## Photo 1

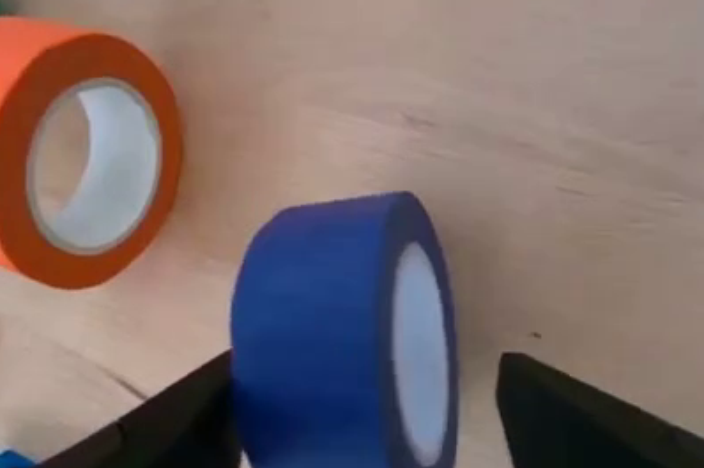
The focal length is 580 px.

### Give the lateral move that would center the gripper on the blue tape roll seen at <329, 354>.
Left 0.4 inches.

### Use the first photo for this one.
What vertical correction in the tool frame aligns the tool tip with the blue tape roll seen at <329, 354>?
Up 0.7 inches.

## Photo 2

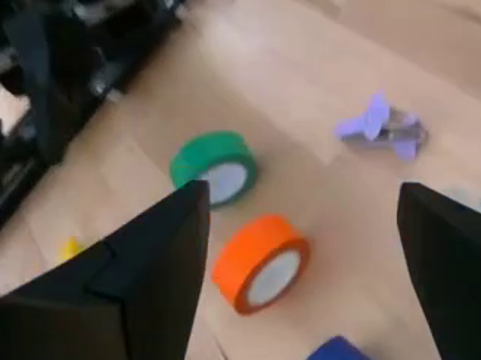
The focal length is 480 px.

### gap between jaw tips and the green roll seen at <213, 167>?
8.7 inches.

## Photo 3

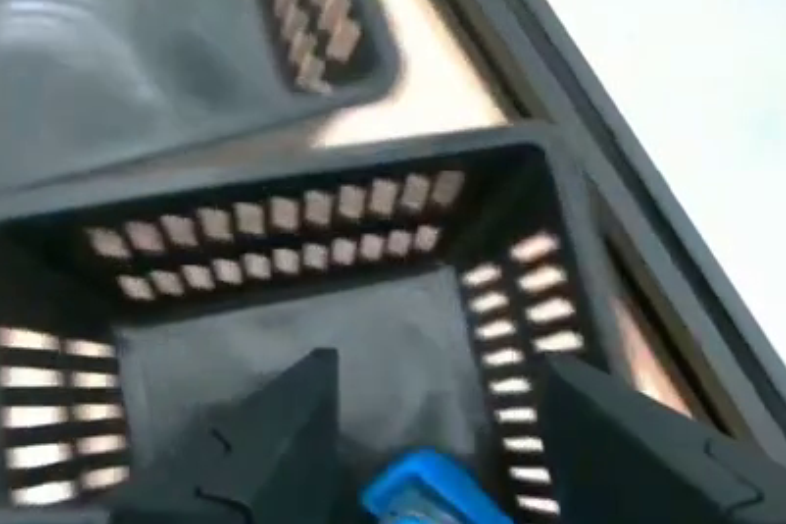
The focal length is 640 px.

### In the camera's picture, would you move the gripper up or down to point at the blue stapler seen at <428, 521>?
Down.

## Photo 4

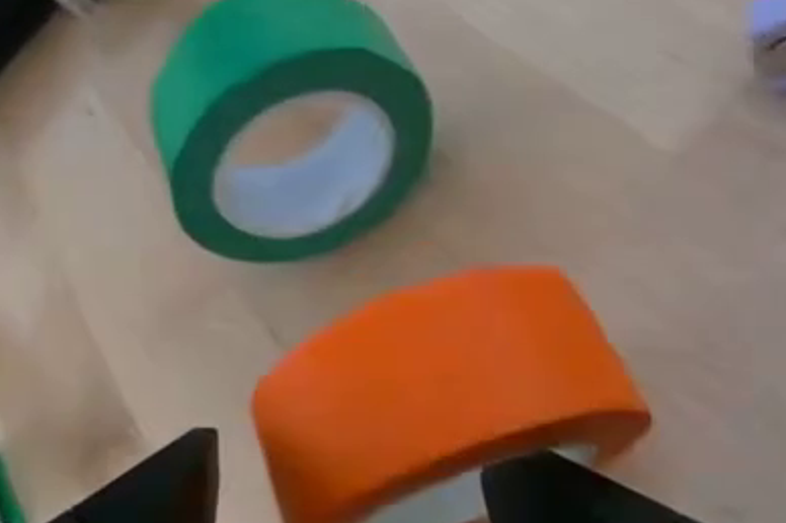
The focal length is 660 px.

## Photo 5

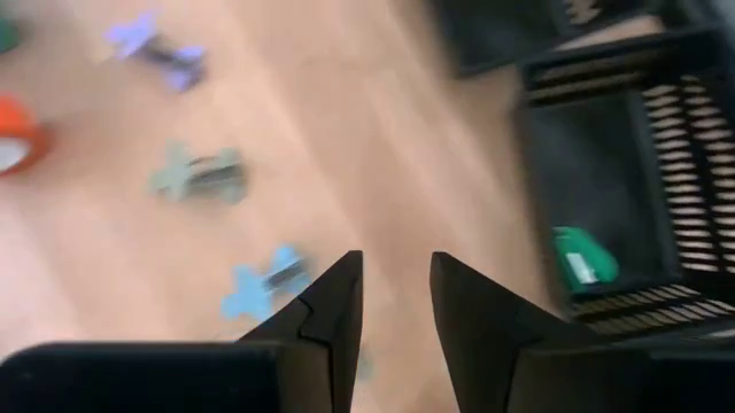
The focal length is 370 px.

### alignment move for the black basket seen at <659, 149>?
Right 6.9 inches; up 0.3 inches.

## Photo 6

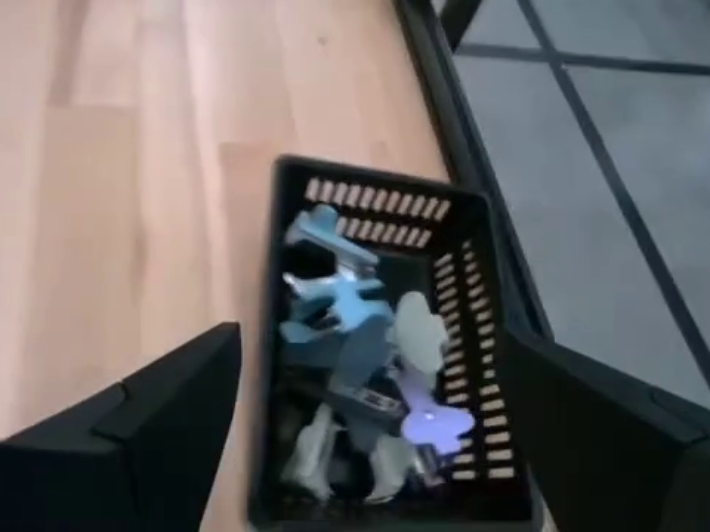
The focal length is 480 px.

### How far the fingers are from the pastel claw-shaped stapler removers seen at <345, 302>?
4.0 inches.

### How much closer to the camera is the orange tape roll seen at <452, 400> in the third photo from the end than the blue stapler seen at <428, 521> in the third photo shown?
1.9 inches.

